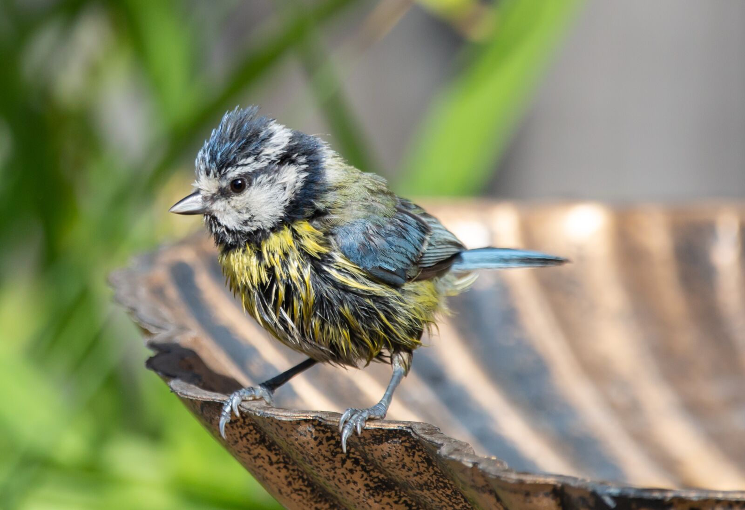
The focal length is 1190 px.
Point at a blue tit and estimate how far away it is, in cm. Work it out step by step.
Pixel: (328, 253)
Opposite edges: (197, 154), (424, 330)
Size in pixels = sqrt((424 - 197)**2 + (330 - 154)**2) = 287 px
Actual size ~ 7.2 cm
Depth = focal length * actual size / size in pixels = 1190 * 7.2 / 287 = 29.9 cm
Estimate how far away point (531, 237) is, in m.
0.390
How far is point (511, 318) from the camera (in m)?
0.365
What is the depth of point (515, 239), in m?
0.388
